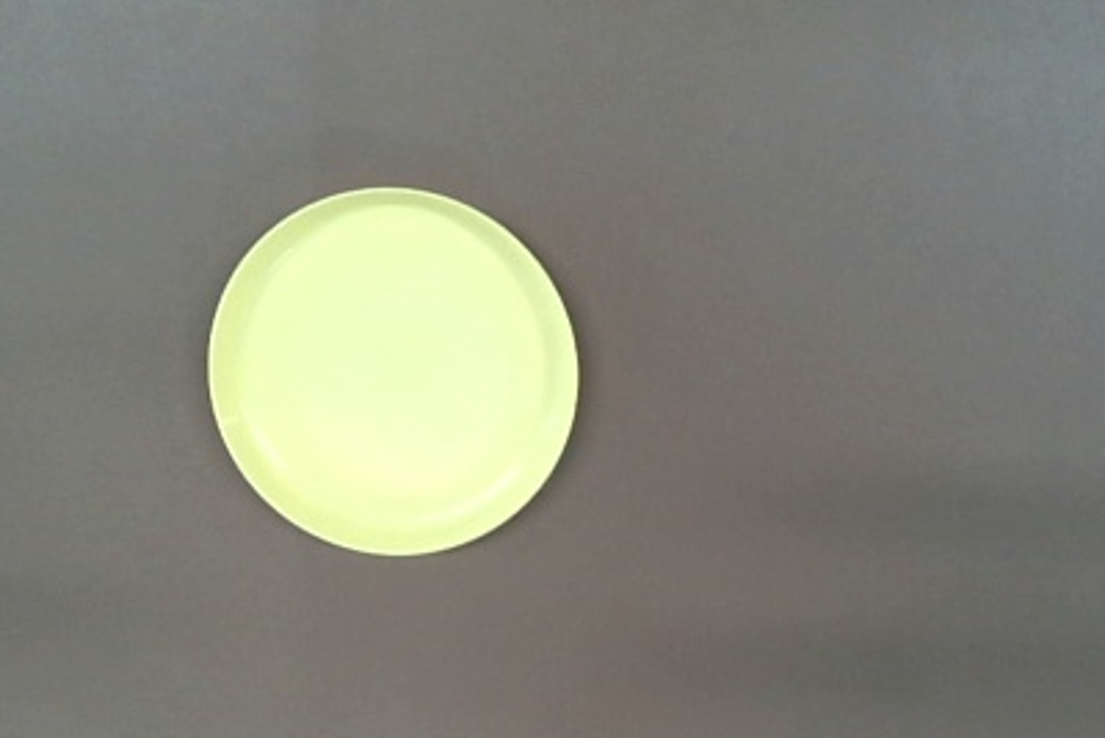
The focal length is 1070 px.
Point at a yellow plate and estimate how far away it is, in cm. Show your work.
Location: (393, 346)
Edge pixels: (262, 240), (524, 502)
Size in pixels = sqrt((524 - 262)^2 + (502 - 240)^2) = 371 px
Physical size ≈ 18.5 cm
Depth = focal length * physical size / size in pixels = 1070 * 18.5 / 371 = 53.4 cm
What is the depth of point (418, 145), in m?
0.518
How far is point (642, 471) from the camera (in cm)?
56.5
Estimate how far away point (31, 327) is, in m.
0.548
